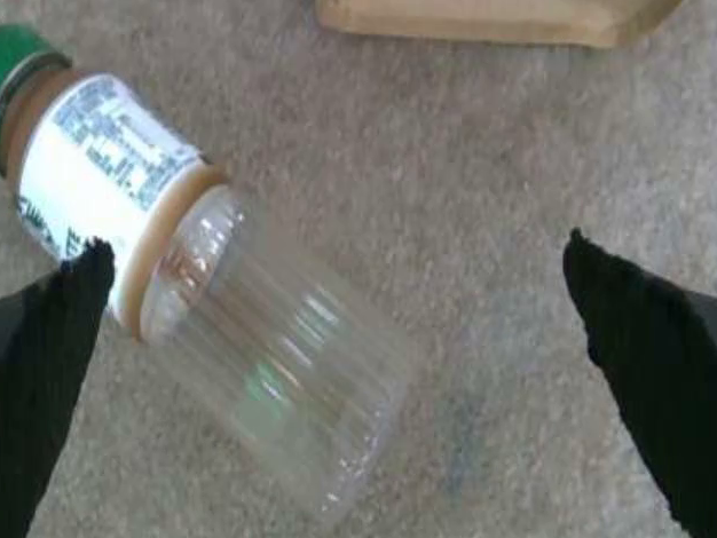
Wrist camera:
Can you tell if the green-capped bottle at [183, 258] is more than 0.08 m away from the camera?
Yes.
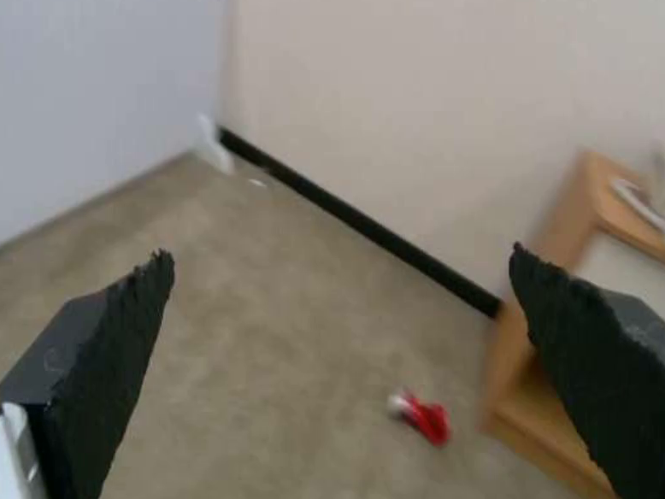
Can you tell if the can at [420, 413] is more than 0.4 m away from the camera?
Yes.
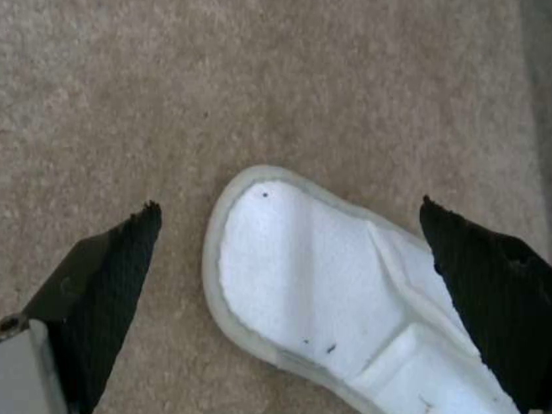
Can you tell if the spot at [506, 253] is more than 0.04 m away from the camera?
Yes.
